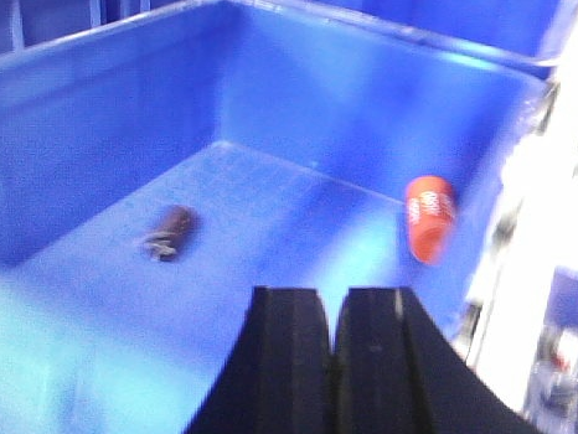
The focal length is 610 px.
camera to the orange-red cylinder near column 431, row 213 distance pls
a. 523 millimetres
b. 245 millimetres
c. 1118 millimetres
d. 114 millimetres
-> a
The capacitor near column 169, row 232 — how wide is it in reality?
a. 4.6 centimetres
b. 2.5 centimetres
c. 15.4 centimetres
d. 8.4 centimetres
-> b
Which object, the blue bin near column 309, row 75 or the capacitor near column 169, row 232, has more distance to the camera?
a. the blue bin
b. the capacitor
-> a
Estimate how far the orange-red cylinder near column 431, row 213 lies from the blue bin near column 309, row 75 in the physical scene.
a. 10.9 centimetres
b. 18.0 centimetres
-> b
